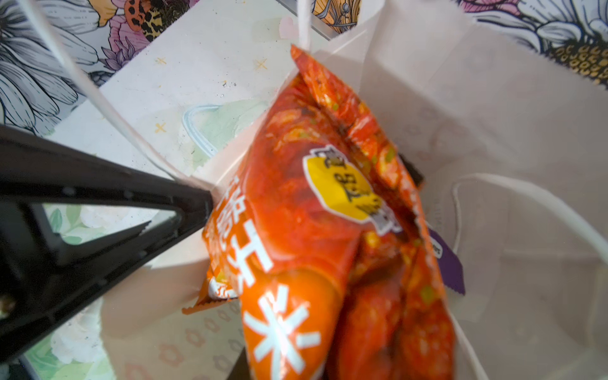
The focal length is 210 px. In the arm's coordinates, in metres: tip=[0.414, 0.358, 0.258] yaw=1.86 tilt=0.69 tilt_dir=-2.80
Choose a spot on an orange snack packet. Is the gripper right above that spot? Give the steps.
Orange snack packet: at (305, 187)
Going straight down, the gripper lands at: (302, 273)
Error right in the image ≈ 0.005 m
Error up in the image ≈ 0.044 m
Image right, in the arm's axes = (cos(yaw), sin(yaw)) = (cos(1.86), sin(1.86)) = (-0.285, 0.958)
Image up, in the arm's axes = (-sin(yaw), cos(yaw)) = (-0.958, -0.285)
Move = error right * image right + error up * image up = 0.005 * (-0.285, 0.958) + 0.044 * (-0.958, -0.285) = (-0.044, -0.008) m
Target = tip + move = (0.414, 0.358) + (-0.044, -0.008) = (0.370, 0.350) m
Length of the move = sqrt((-0.044)^2 + (-0.008)^2) = 0.045 m
Lined up (within 0.02 m)? 0.045 >= 0.02, so no
